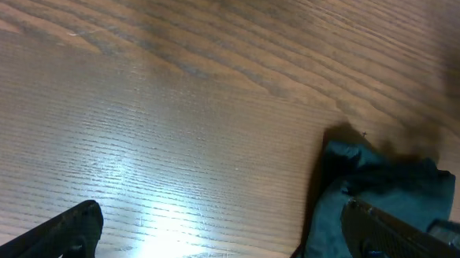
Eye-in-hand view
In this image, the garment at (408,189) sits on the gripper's right.
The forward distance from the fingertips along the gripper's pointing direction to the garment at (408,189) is 0.140 m.
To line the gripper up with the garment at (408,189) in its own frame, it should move 0.198 m to the right and 0.110 m down.
